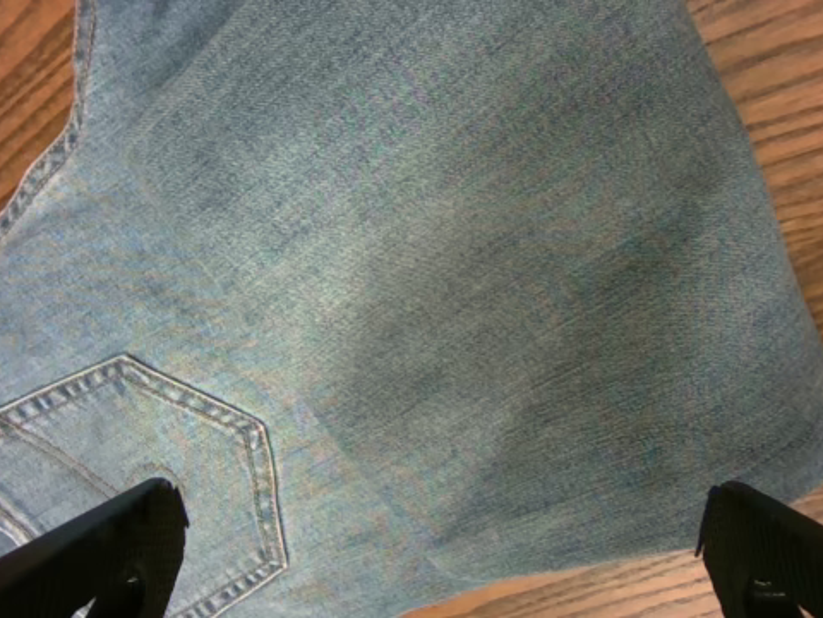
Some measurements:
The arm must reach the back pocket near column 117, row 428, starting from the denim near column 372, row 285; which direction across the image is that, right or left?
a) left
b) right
a

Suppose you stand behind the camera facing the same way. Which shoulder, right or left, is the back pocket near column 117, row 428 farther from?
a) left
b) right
b

